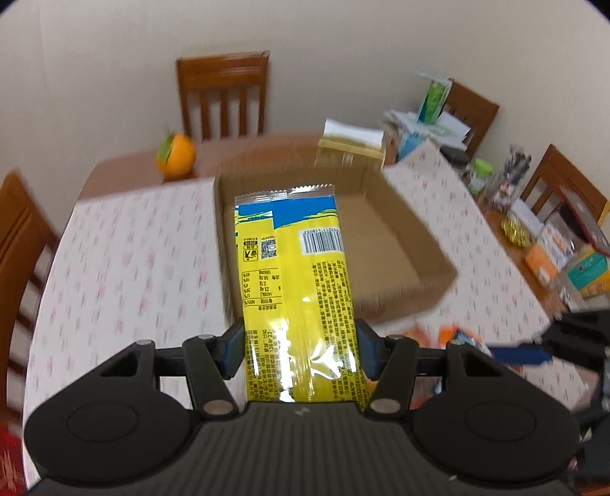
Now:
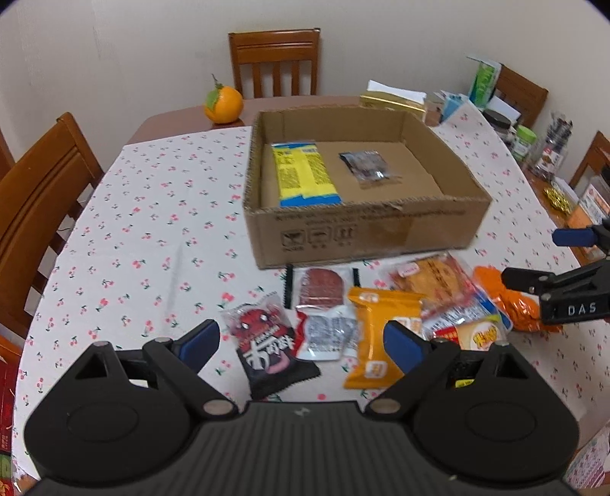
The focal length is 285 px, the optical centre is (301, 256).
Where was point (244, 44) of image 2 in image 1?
[192, 72]
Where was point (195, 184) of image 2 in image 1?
[157, 258]
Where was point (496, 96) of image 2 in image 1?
[445, 111]
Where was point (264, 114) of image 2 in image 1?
[223, 180]
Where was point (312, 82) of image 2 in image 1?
[260, 108]
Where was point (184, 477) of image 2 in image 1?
on the gripper
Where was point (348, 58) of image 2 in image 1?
[297, 82]
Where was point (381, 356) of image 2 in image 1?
hidden
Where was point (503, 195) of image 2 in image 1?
[462, 241]
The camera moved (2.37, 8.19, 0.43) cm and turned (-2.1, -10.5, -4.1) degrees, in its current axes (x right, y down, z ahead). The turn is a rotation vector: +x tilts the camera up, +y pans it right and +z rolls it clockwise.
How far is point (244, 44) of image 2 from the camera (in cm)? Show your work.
In image 1: (192, 72)
Lens distortion: too large to triangulate
Depth ≈ 91.7 cm
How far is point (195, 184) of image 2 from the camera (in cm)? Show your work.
In image 1: (157, 258)
Lens distortion: too large to triangulate
Depth ≈ 38.1 cm
